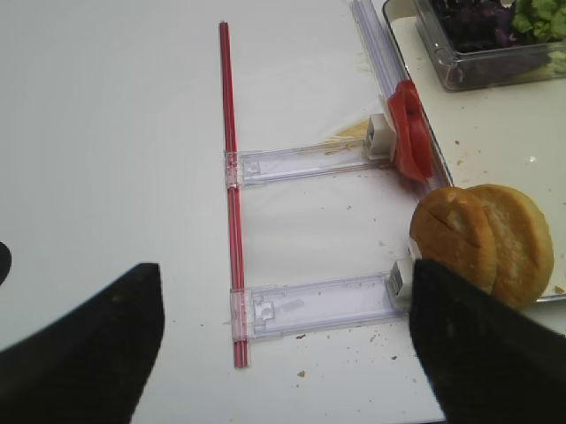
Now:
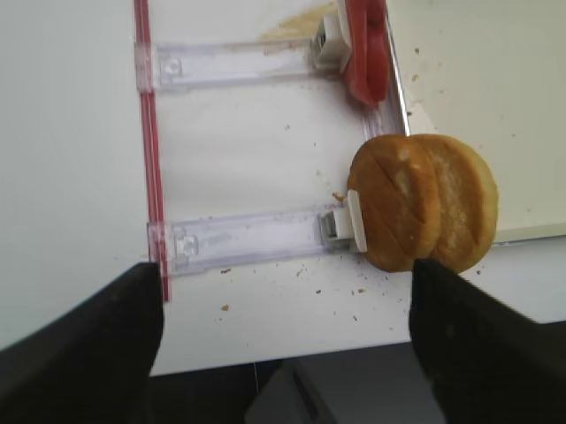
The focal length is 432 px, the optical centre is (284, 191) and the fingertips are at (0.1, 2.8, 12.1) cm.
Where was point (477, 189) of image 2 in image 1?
[524, 216]
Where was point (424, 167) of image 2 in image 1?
[470, 202]
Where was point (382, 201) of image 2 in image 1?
[440, 246]
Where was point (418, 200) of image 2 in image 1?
[470, 228]
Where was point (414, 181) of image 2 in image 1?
[464, 214]
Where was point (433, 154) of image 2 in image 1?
[480, 199]
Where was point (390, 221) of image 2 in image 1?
[451, 260]
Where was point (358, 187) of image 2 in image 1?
[417, 241]
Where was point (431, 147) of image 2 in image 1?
[477, 194]
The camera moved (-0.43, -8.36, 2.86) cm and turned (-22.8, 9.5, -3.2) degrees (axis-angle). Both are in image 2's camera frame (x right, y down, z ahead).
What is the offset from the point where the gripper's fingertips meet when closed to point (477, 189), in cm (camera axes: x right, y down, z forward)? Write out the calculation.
Same point in image 1: (524, 216)
Lens distortion: small
Corrected for the turn = (524, 216) rotated by (22.8, -9.5, 3.2) degrees = (449, 54)
Disparity in y = 54 − 189 = -135 px
Pixels from centre = 54 − 191 = -137 px
Depth = (focal length × move down − pixels from centre × move ahead) ÷ disparity = (432 × (-8.36) − (-137) × 2.86) ÷ (-135) = (-3611.52 − (-391.82)) ÷ (-135) = -3219.7 ÷ (-135) = 23.8 cm
Right of the camera = (x − centre x) × depth ÷ focal length = (477 − 284) × 23.8 ÷ 432 = 10.6 cm
Down from the camera = (y − centre y) × depth ÷ focal length = (189 − 191) × 23.8 ÷ 432 = -0.1 cm
From the fingertips = (right, down, depth) − fingertips = (10.6, -0.1, 23.8) − (0.1, 2.8, 12.1) = (10.5, -2.9, 11.7) cm
Between the fingers? no
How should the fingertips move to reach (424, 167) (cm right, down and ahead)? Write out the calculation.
Same point in image 1: (470, 202)
Lens distortion: small
Corrected for the turn = (470, 202) rotated by (22.8, -9.5, 3.2) degrees = (403, 35)
Disparity in y = 35 − 167 = -132 px
Pixels from centre = 35 − 191 = -156 px
Depth = (focal length × move down − pixels from centre × move ahead) ÷ disparity = (432 × (-8.36) − (-156) × 2.86) ÷ (-132) = (-3611.52 − (-446.16)) ÷ (-132) = -3165.36 ÷ (-132) = 24.0 cm
Right of the camera = (x − centre x) × depth ÷ focal length = (424 − 284) × 24.0 ÷ 432 = 7.8 cm
Down from the camera = (y − centre y) × depth ÷ focal length = (167 − 191) × 24.0 ÷ 432 = -1.3 cm
From the fingertips = (right, down, depth) − fingertips = (7.8, -1.3, 24.0) − (0.1, 2.8, 12.1) = (7.7, -4.1, 11.9) cm
Between the fingers? no
